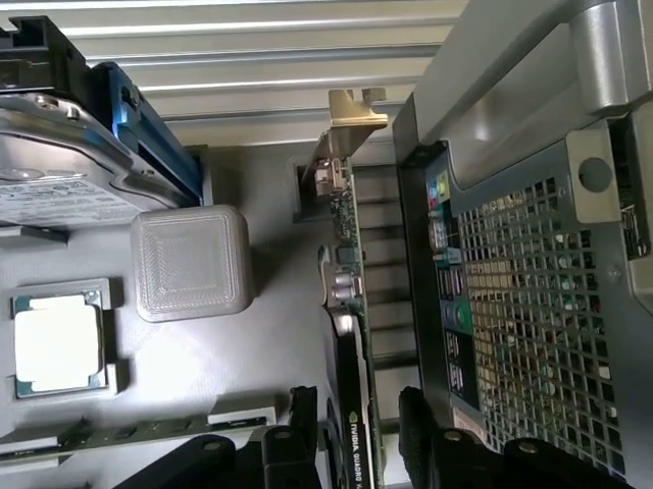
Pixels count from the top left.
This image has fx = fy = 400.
Give a pixel on a grey block, and its distance along the optical axis in centimetres. x=192, y=263, 10.2 centimeters
which of the CPU and the surface at x=419, y=423 does the camera see from farther away
Tell me briefly. The CPU is the more distant one.
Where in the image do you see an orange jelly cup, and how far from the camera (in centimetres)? The camera can't see the orange jelly cup from here.
Any gpu in view? Return a boolean. True
Locate a silver hard drive with one point. x=50, y=169
Compute the norm of the vector from the surface at x=460, y=306 to the surface at x=235, y=210. Tell me briefly. 14.3 centimeters or so.
